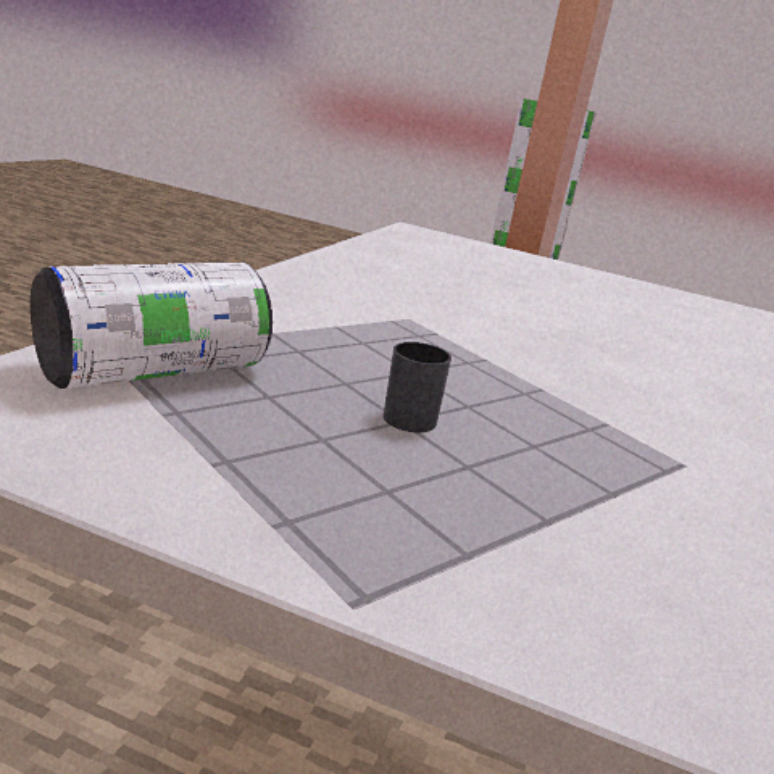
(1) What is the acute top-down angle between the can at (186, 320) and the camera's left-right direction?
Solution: 37 deg
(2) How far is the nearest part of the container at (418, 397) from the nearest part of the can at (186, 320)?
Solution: 7.8 centimeters
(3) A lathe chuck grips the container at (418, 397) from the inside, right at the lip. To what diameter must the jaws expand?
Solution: 3.2 centimeters
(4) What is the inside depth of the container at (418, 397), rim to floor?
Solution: 3.7 centimeters
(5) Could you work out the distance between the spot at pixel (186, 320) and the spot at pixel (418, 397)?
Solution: 13.8 centimeters
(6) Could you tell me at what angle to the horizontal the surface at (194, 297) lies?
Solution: 47 deg
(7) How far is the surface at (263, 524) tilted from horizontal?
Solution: 2 deg
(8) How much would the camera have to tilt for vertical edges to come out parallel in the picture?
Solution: 23 deg
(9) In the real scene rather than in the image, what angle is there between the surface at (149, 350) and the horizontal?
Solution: 82 deg
